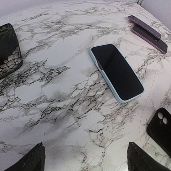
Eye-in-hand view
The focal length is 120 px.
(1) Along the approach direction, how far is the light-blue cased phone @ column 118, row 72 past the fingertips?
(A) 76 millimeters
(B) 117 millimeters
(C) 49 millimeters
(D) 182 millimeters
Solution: D
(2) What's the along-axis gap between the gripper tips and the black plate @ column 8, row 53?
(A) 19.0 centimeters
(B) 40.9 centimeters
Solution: A
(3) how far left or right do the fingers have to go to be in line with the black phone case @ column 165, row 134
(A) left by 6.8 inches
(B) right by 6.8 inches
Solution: B
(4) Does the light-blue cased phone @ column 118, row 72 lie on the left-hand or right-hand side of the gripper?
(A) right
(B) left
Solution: A
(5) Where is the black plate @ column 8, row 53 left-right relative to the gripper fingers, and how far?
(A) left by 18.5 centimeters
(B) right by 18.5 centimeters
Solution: A
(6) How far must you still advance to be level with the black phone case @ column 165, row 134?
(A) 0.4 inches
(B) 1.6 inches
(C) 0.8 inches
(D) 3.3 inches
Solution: D
